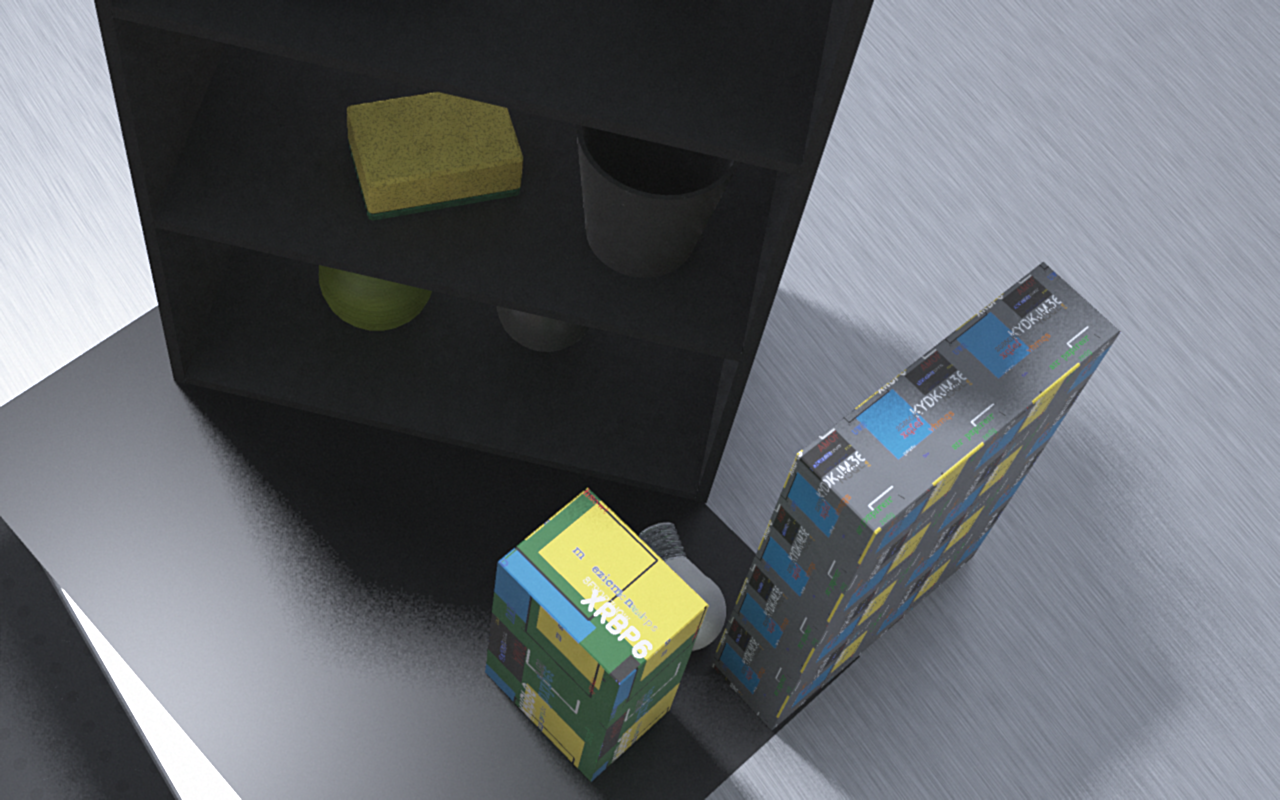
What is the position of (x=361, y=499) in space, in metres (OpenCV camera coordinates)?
(-0.177, 0.063, 1.158)

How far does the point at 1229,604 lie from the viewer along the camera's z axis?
1.19m

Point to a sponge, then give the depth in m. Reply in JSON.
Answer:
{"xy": [432, 153], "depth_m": 1.027}

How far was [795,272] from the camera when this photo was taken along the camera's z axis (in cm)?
128.4

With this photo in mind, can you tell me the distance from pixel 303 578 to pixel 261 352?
0.16 metres

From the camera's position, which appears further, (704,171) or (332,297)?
(332,297)

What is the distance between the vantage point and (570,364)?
1.22 metres

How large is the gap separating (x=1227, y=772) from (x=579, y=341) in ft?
1.64

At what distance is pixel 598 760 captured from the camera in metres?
1.05

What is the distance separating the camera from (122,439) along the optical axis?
115.9cm

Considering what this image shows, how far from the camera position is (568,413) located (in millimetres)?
1197

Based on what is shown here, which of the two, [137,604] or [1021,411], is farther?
[137,604]

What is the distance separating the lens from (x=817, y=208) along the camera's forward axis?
4.312 ft

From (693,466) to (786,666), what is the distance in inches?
7.49

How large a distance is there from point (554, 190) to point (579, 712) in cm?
30.3

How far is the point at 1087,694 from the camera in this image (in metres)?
1.15

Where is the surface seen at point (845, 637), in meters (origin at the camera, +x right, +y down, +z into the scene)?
(0.118, 0.137, 1.047)

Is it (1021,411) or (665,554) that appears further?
(665,554)
